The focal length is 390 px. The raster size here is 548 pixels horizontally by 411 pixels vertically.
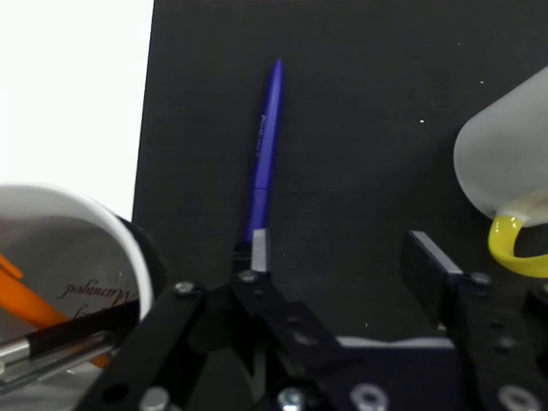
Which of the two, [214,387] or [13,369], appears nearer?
[13,369]

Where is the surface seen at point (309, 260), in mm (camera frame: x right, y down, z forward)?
(21, 32, 231)

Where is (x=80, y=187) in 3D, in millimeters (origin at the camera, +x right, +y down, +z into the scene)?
(-113, -10, 223)

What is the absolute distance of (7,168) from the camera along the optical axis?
0.722 feet

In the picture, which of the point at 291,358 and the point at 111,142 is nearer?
the point at 291,358

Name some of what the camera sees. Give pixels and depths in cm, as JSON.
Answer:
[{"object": "blue pen", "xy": [268, 137], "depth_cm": 23.7}]

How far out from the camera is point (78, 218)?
0.161m

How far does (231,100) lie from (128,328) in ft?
0.480

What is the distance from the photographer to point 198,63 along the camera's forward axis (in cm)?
24.8

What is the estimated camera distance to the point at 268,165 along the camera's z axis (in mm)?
234

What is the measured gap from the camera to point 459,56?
0.274m

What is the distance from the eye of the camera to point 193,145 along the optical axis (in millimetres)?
237

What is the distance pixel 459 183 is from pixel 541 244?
0.206 ft

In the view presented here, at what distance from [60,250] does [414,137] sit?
22.1 centimetres

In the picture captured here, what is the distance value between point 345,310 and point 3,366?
165mm

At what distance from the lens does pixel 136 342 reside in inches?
3.63

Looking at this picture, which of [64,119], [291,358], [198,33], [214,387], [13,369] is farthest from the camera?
[198,33]

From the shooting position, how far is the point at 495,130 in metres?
0.221
